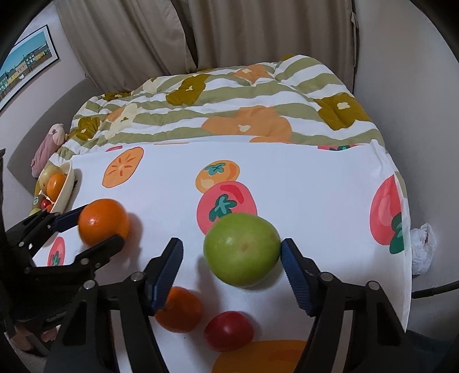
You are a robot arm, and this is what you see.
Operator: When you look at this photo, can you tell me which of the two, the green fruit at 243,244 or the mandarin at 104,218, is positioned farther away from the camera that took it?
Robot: mandarin
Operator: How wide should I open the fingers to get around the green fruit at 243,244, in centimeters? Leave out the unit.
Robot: 4.6
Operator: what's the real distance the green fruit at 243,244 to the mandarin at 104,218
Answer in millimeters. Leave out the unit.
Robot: 131
